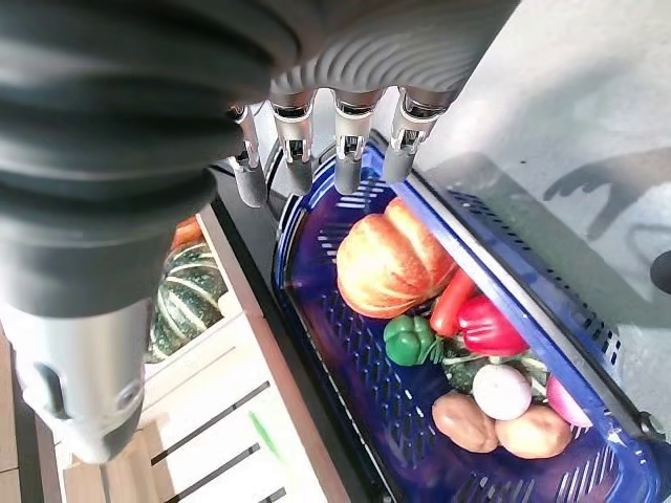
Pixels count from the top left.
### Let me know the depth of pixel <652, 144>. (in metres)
About 0.478 metres

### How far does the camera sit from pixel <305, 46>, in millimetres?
About 65 millimetres

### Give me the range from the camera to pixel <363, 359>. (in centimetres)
About 54.4 centimetres

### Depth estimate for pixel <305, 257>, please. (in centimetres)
About 57.7 centimetres

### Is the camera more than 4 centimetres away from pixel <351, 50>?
Yes

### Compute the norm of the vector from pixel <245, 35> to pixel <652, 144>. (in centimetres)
About 66.5 centimetres

